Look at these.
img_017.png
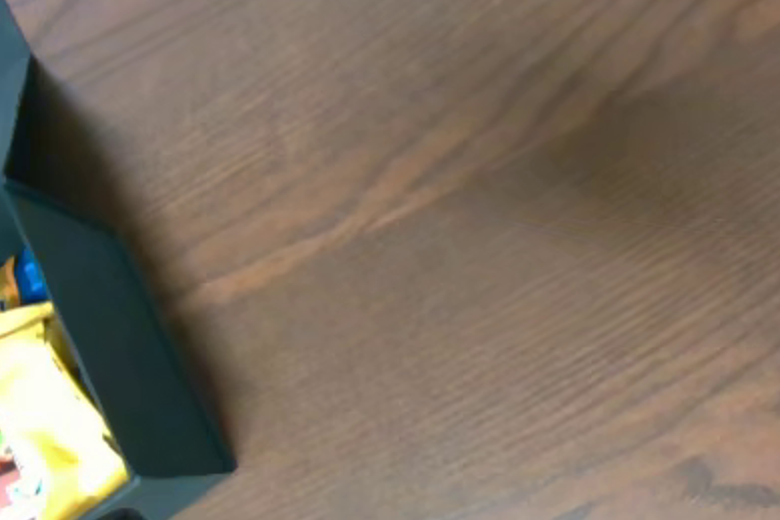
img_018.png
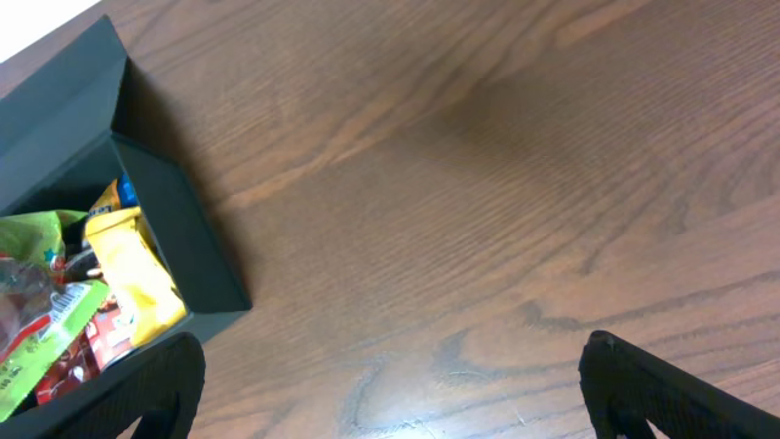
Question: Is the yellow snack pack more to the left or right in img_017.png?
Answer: Left.

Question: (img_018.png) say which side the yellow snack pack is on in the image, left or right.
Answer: Left.

